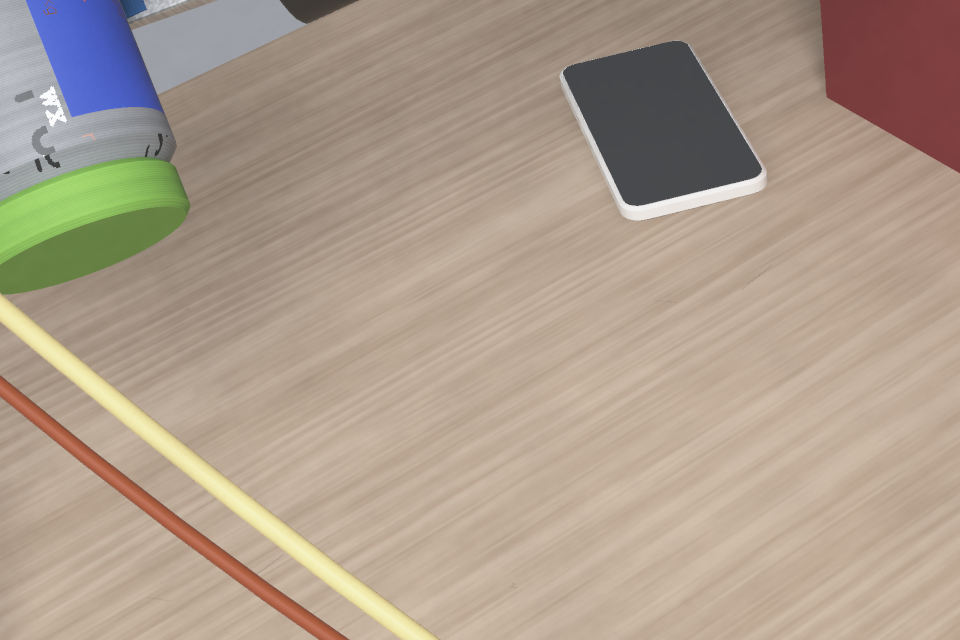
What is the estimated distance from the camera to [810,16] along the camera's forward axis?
1.02 metres

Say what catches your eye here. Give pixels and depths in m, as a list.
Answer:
- phone [661, 131]: 0.938 m

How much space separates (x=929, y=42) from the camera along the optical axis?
86.4 cm

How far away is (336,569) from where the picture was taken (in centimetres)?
38.7

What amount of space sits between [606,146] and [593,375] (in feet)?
0.53

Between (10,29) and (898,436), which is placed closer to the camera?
(10,29)

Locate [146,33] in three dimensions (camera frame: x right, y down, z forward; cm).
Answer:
(-47.7, -41.0, 285.3)

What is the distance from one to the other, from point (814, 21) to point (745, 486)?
1.157ft

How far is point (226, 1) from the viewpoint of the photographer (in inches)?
113.97

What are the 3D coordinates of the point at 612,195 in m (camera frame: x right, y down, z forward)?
(0.061, -0.057, 0.912)

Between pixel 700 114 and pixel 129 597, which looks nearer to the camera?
pixel 129 597

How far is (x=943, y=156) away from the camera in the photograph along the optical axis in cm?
89.1

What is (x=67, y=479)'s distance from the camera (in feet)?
2.67

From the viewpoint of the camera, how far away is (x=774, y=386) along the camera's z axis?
0.79 m

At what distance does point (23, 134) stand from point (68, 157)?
0.01 m

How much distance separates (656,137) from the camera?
934 millimetres

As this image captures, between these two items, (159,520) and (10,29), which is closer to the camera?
(159,520)

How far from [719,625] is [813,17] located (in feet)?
1.41
